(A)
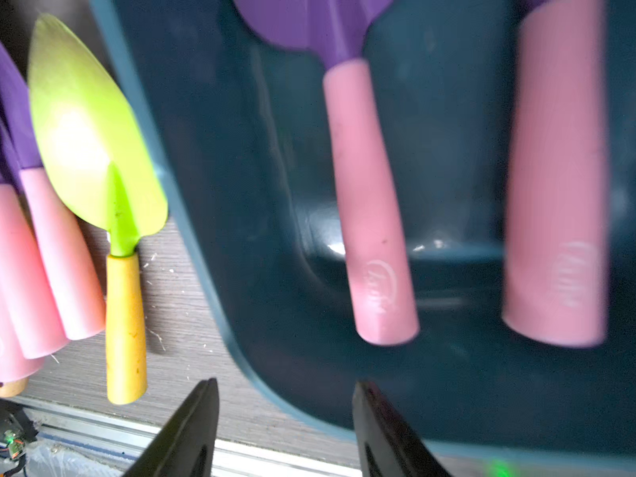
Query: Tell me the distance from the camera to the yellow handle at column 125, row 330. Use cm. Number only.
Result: 17.7
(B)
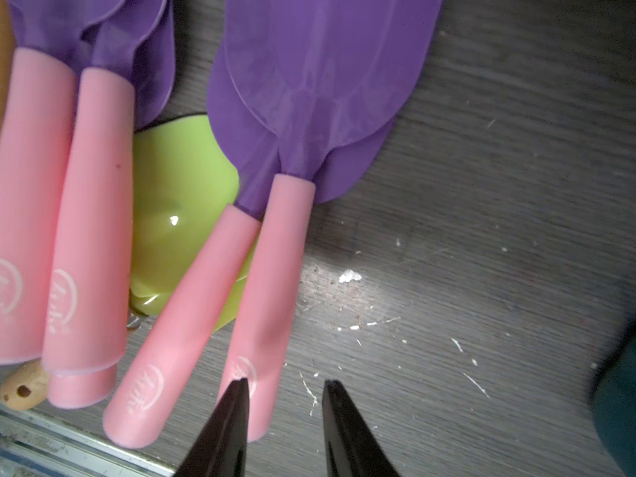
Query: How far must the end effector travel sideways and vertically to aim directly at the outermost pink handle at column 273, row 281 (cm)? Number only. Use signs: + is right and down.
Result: [-0.8, -3.1]
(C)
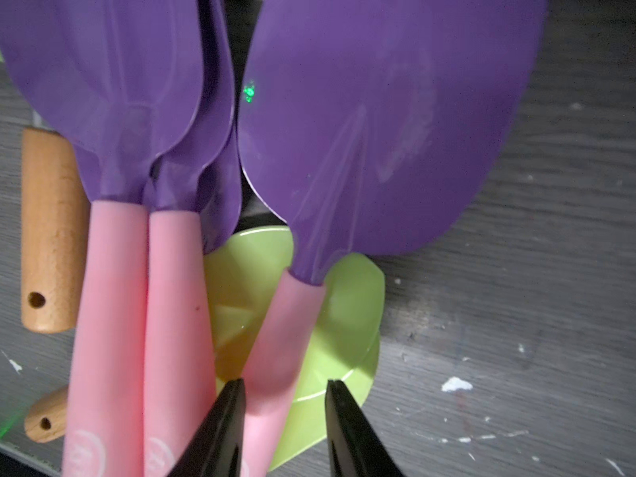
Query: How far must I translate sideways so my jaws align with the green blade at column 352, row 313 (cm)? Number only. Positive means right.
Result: 2.2
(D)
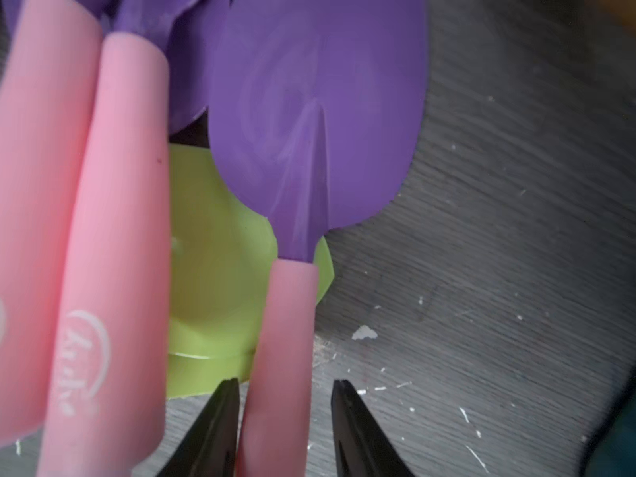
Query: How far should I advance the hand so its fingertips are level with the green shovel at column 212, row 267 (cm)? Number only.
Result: 2.0
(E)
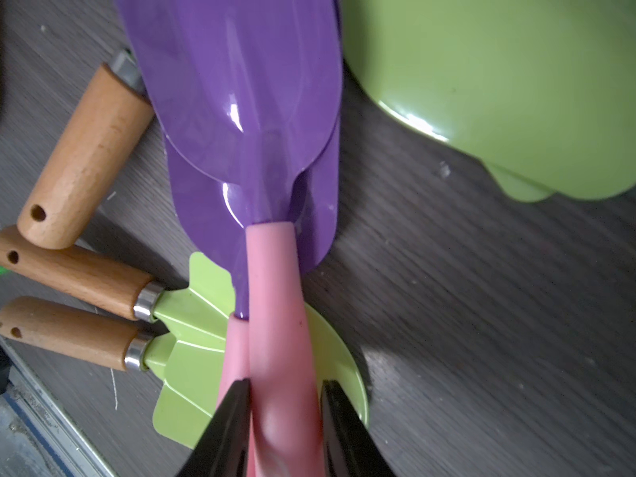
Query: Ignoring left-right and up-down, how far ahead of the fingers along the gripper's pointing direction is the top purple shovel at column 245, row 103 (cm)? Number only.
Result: 3.5
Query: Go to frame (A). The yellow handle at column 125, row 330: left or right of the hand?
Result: left
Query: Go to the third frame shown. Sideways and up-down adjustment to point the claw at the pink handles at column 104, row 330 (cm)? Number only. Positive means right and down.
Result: [-6.1, -2.5]
